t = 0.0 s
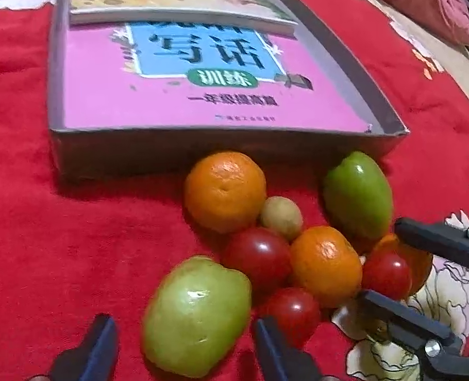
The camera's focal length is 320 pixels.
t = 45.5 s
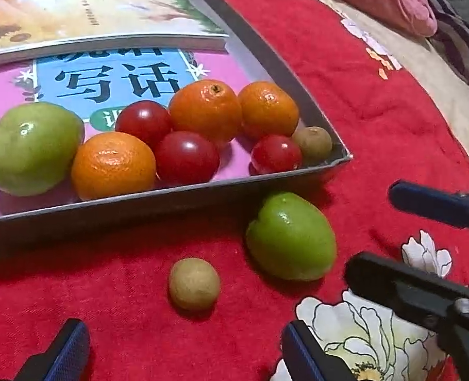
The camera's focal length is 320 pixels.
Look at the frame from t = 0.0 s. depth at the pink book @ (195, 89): 19.7 cm
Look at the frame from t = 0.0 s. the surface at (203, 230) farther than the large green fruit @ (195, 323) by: 4.7 cm
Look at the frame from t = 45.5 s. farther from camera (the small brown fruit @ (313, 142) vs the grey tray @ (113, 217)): the small brown fruit
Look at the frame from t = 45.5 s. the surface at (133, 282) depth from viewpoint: 13.4 cm
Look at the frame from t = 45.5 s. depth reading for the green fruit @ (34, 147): 11.0 cm
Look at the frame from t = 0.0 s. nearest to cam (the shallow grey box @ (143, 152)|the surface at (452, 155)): the shallow grey box @ (143, 152)
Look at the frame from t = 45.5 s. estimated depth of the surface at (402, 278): 10.2 cm
